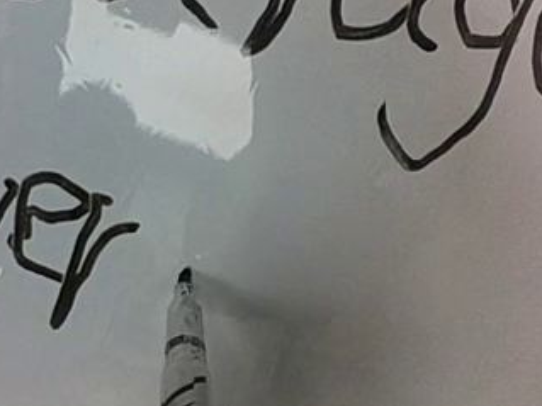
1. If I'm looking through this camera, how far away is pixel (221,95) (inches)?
5.3in
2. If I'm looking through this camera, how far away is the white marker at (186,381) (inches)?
4.3in
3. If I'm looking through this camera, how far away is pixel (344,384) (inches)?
6.0in
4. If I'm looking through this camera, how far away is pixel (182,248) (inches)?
5.7in
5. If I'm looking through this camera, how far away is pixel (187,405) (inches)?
4.0in
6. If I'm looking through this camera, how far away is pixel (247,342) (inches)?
5.9in
